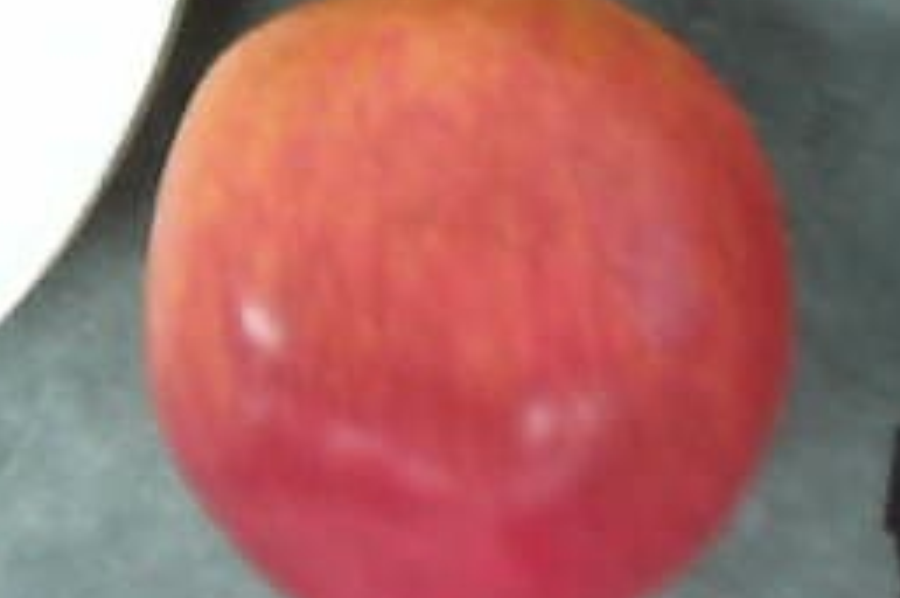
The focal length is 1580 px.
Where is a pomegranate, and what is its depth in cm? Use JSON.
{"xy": [471, 305], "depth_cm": 15.4}
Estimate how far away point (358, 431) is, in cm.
15.6
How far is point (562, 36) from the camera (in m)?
0.17
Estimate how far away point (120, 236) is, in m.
0.24
